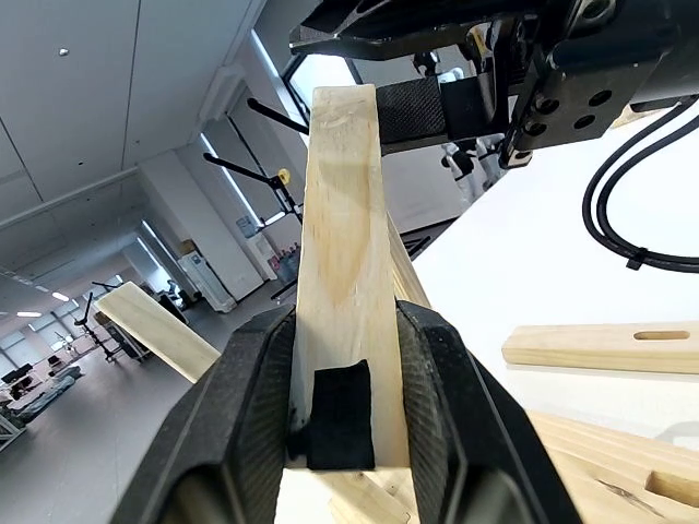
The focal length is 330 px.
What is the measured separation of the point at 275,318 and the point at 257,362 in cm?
1.9

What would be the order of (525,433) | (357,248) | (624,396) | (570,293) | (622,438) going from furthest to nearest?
(570,293) → (624,396) → (622,438) → (357,248) → (525,433)

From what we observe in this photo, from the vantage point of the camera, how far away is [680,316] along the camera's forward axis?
26.5cm

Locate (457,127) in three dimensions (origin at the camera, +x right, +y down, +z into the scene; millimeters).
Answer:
(47, -70, 146)

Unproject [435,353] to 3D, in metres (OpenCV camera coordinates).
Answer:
(0.017, 0.013, 0.066)

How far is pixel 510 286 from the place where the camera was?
1.404ft

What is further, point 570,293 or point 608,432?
point 570,293

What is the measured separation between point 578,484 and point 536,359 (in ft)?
0.45

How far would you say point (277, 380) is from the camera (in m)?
0.07

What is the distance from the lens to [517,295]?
40.4 cm

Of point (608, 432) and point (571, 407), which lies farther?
point (571, 407)

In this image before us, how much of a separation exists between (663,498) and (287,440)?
0.623ft

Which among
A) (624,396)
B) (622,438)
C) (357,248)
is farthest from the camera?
(624,396)

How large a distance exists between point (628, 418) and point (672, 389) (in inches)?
1.45

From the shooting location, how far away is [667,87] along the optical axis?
11.7 centimetres

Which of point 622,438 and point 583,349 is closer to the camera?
point 622,438

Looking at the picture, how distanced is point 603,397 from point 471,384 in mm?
254

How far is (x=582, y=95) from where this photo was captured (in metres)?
0.11

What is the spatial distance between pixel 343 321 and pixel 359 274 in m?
0.01

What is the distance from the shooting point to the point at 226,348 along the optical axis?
7.0cm

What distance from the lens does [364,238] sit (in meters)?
0.10

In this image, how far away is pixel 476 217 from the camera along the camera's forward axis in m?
0.72

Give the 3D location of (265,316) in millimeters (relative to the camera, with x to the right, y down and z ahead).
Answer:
(-22, 8, 86)
